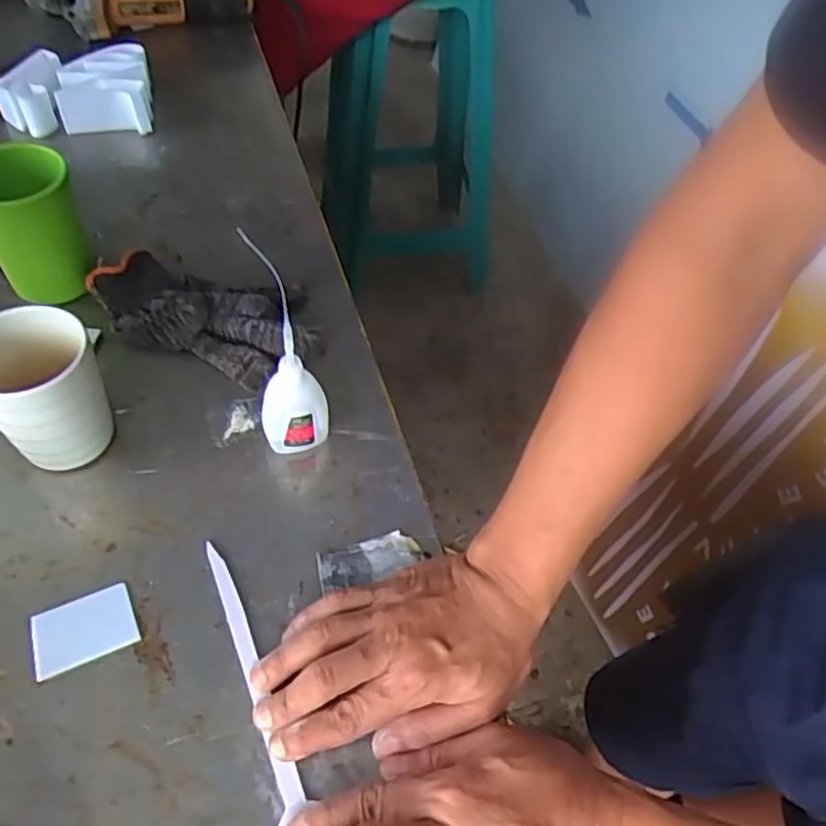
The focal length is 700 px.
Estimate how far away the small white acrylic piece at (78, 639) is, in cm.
40.1
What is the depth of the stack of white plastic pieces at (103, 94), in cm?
73.2
